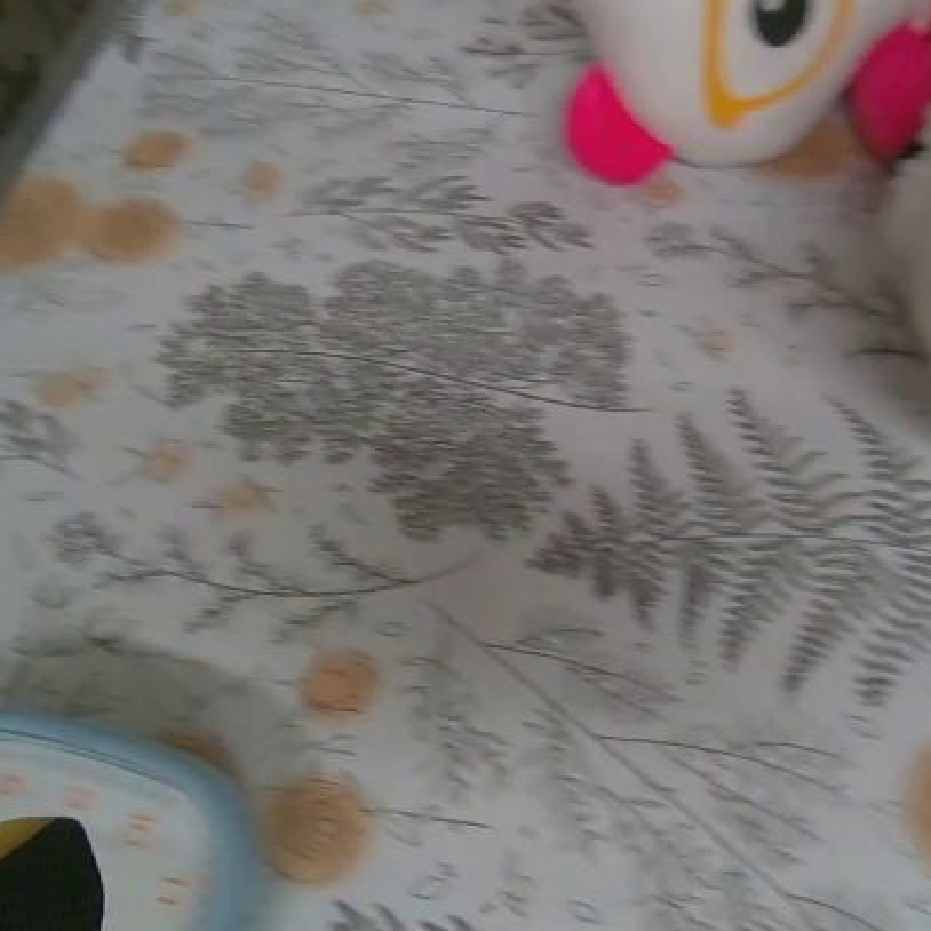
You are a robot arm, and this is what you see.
- tool tip to the white-and-pink plush toy at (x=714, y=72): 10.4 in
